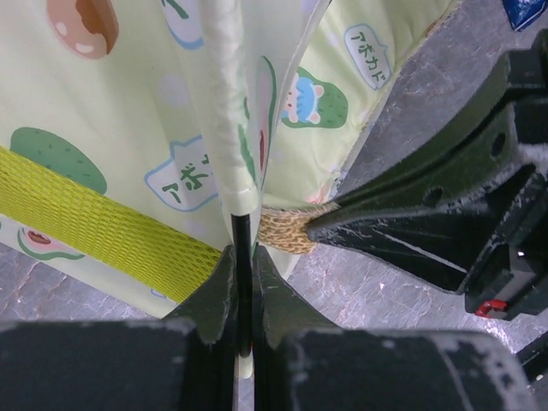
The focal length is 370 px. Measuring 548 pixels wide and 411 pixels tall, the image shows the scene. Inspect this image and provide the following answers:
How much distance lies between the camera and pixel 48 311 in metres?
0.250

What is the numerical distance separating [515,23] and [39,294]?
1.452 feet

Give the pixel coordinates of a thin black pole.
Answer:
(242, 232)

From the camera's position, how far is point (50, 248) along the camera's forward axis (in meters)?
0.238

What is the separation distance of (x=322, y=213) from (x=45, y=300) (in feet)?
0.666

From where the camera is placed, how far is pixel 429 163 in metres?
0.155

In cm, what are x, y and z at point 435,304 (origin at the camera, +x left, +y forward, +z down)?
(-13.8, 32.4, 8.5)

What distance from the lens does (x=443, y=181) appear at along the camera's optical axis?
14.3 cm

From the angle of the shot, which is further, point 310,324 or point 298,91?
point 298,91

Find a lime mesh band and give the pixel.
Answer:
(46,206)

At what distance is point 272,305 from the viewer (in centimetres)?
8.6

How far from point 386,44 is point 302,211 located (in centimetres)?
15.5

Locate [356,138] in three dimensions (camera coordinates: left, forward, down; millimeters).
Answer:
(-63, 290, -52)

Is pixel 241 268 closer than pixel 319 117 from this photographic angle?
Yes

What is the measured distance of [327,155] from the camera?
0.275 meters

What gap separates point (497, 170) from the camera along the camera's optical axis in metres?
0.115

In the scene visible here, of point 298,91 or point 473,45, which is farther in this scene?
point 473,45

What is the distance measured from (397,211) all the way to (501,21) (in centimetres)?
28.0

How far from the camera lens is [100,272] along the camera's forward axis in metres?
0.249
